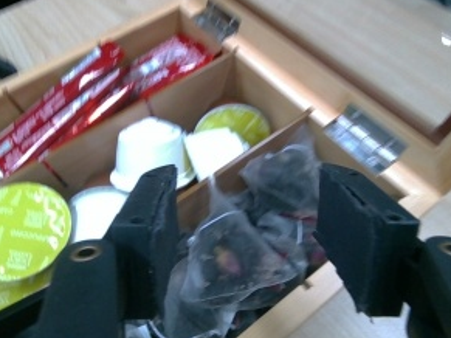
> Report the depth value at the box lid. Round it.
roughly 30 cm
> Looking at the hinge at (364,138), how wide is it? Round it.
roughly 2 cm
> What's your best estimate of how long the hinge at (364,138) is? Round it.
roughly 4 cm
